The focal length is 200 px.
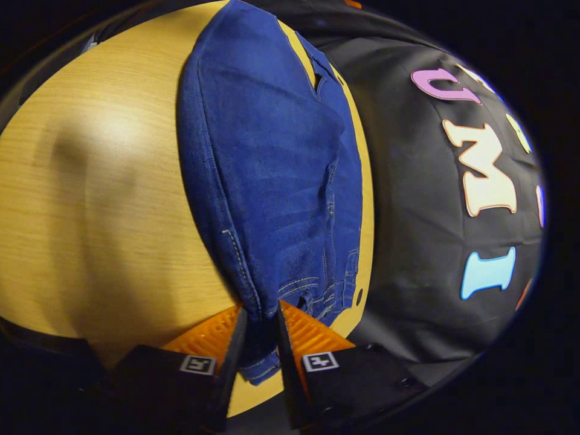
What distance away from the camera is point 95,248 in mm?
48

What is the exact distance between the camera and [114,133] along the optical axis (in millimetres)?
52

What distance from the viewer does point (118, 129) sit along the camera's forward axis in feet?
0.175

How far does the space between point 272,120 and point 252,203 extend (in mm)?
84

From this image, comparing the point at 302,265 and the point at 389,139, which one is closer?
the point at 302,265

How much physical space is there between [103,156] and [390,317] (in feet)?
2.601

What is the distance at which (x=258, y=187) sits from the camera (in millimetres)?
125

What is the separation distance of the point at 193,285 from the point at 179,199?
0.054 metres

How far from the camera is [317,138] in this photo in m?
0.198

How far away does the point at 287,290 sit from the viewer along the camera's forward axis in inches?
5.77

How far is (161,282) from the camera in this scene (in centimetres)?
7.4

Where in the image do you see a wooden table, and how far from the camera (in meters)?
(97, 199), 0.050 meters

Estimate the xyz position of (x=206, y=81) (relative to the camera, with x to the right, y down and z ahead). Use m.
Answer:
(-0.046, -0.097, 0.084)

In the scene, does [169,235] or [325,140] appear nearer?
[169,235]

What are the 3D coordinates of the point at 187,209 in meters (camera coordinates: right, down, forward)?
(-0.052, -0.005, 0.089)

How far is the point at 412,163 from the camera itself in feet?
1.881

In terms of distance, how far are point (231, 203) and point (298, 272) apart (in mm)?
95

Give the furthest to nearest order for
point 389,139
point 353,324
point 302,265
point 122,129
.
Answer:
point 389,139
point 353,324
point 302,265
point 122,129
